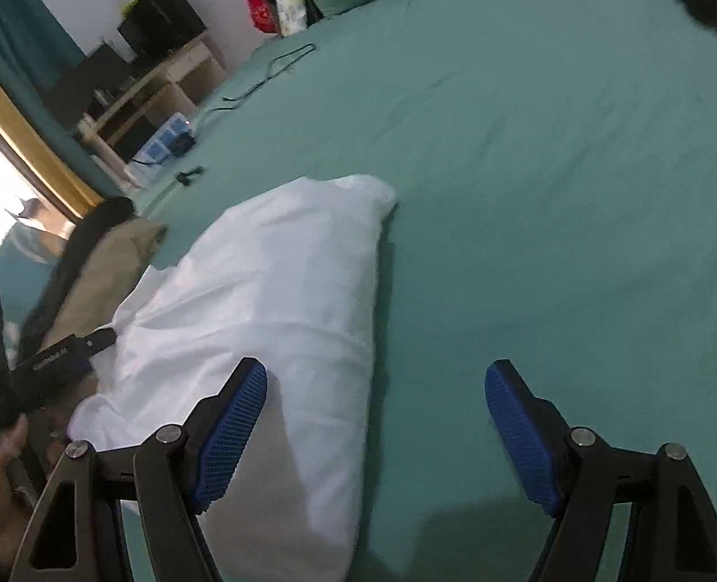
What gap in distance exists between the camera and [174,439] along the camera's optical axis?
0.072m

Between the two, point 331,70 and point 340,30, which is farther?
point 340,30

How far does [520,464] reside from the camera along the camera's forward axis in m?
0.078

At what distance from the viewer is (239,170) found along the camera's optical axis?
0.401 meters

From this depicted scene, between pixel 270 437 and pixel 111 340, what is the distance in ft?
0.739

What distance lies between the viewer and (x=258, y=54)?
1038 millimetres

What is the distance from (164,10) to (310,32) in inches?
41.53

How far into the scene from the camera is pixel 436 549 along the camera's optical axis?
10.5 cm

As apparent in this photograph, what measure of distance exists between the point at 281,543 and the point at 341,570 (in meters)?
0.029

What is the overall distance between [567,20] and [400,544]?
0.524m

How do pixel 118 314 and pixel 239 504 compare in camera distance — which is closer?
pixel 239 504

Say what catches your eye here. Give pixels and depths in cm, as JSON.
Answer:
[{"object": "white garment", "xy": [287, 307], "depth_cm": 14.3}]

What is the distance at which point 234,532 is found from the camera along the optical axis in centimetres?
9.9

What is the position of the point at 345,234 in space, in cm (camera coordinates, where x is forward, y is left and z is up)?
(17.0, 0.6, 2.8)

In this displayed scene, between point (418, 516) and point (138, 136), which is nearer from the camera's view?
point (418, 516)

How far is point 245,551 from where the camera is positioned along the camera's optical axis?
0.097 meters

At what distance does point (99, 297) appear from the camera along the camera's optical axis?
13.02 inches

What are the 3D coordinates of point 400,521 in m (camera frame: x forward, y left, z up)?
(0.119, -0.016, -0.093)
